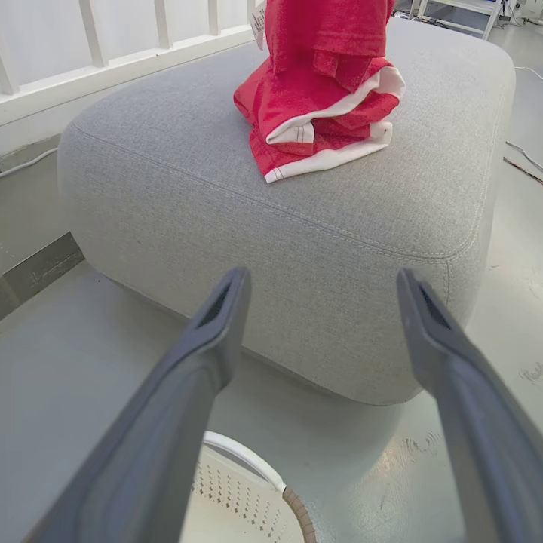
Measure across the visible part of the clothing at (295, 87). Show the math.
Real size: about 17.9 cm
Edge pixels: (233, 96), (399, 73)
Size in the image = sqrt((399 - 233)^2 + (96 - 73)^2) = 168 px
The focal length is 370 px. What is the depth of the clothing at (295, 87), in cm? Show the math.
Depth = focal length * real size / size in the image = 370 * 17.9 / 168 = 39.4 cm
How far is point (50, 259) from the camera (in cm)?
62.4
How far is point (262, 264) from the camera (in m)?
0.378
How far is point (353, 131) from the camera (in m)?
0.399
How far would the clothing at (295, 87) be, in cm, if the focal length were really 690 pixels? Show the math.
Depth = focal length * real size / size in the image = 690 * 17.9 / 168 = 73.5 cm
